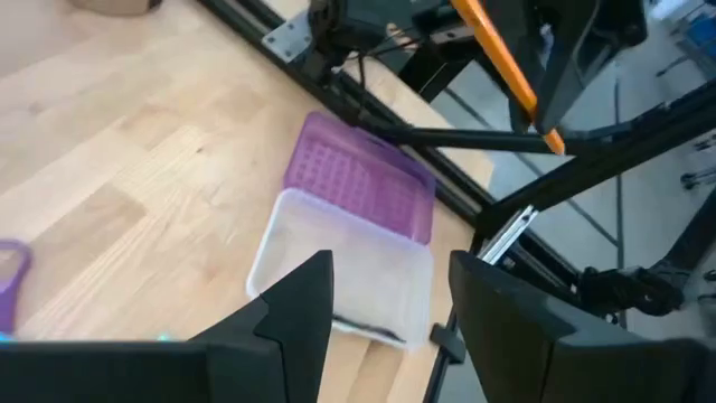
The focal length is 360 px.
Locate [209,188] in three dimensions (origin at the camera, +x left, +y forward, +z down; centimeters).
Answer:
(17.1, 40.9, -1.8)

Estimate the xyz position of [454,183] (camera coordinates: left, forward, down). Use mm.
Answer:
(-161, 622, -37)

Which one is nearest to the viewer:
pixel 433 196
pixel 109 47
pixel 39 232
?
pixel 39 232

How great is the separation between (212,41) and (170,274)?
13.01 inches

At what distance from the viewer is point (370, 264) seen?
18.29 inches

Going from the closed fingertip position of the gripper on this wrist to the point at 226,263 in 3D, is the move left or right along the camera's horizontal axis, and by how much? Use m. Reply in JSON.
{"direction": "left", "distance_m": 0.153}

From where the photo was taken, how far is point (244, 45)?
526mm

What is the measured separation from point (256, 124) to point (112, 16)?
213mm

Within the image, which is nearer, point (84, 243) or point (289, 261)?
point (84, 243)

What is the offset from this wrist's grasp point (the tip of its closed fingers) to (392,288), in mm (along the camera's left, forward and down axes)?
(-30, 354, 87)

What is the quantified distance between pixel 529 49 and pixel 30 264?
41.0cm

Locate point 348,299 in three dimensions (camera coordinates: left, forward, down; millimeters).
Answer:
(15, 431, 112)

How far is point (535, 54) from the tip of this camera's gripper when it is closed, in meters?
0.160

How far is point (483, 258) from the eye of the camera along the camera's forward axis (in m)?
0.533

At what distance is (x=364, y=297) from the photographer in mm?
441

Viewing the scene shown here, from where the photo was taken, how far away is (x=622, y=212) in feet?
10.113

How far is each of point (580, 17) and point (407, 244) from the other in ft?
1.112

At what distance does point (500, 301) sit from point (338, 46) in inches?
19.10

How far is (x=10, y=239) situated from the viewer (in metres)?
0.304

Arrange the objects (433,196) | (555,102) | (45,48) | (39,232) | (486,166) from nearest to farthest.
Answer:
(555,102) < (39,232) < (45,48) < (433,196) < (486,166)

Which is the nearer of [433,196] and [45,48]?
[45,48]

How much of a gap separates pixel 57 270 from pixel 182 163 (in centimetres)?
15.4

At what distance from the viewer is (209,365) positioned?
0.122ft

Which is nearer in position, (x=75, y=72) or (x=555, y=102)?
(x=555, y=102)

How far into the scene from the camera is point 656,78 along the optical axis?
4229mm

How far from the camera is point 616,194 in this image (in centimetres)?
317.7

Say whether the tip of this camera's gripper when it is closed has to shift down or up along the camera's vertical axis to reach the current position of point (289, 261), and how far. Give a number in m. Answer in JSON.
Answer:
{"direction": "down", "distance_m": 0.046}
